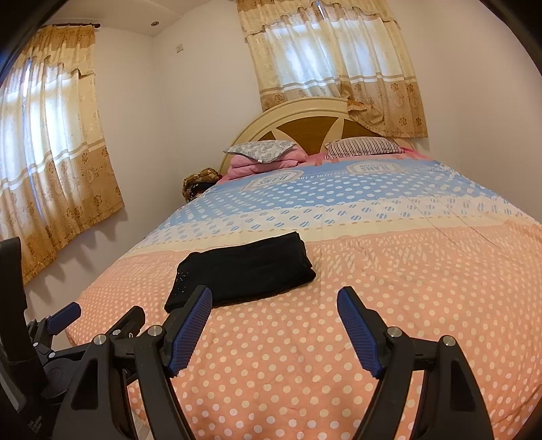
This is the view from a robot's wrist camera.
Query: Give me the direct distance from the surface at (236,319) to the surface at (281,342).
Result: roughly 92 mm
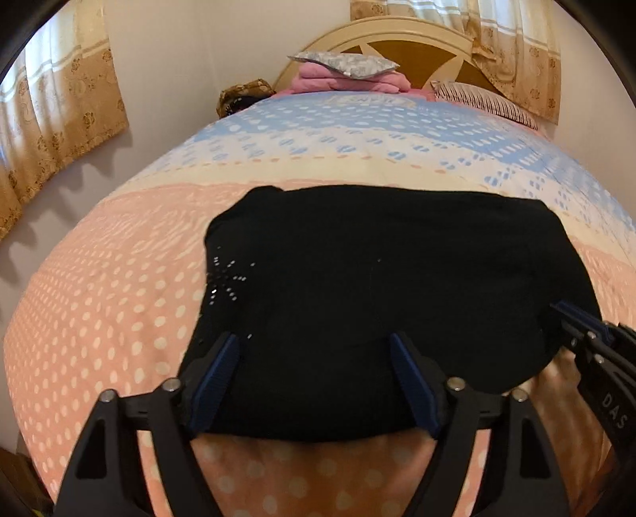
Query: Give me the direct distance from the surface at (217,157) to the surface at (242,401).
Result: roughly 393 mm
